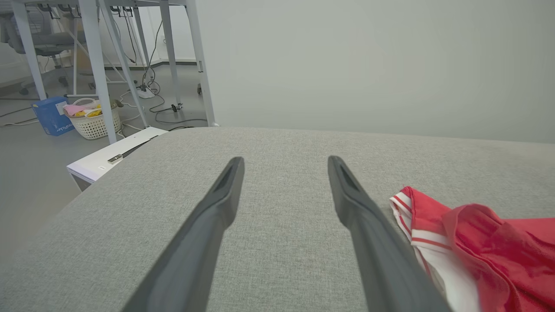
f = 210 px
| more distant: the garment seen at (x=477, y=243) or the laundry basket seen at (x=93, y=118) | laundry basket |
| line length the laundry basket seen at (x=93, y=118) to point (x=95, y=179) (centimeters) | 82 |
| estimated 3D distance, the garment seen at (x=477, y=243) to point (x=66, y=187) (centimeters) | 137 |
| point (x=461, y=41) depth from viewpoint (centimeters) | 51 |
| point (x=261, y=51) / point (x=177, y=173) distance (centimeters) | 44 |
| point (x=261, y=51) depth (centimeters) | 61 |
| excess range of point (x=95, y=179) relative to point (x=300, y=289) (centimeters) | 45 |
